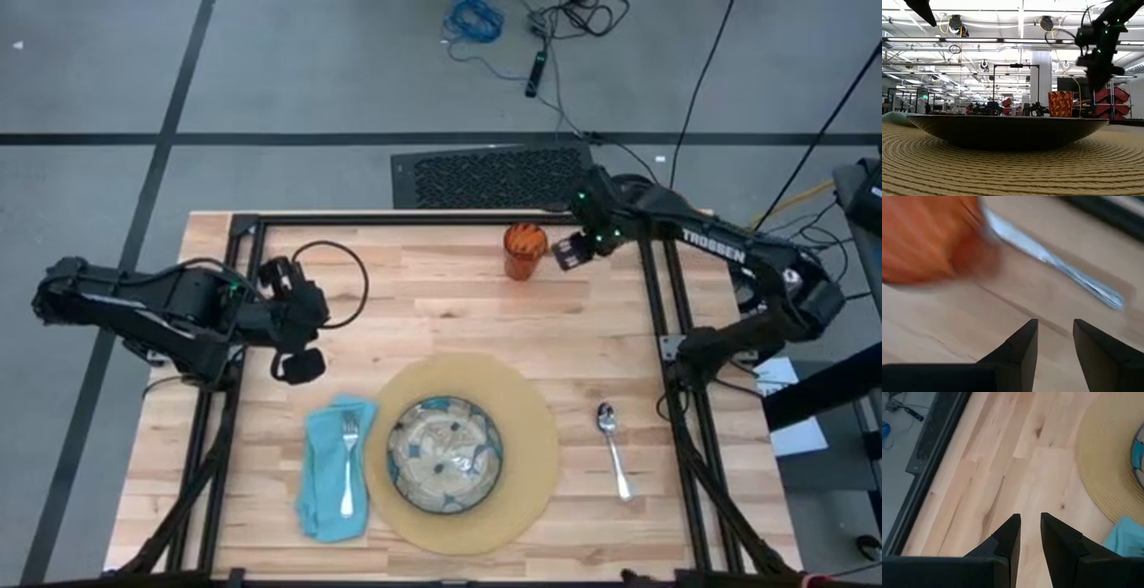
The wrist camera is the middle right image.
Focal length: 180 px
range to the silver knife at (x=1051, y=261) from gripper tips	13 cm.
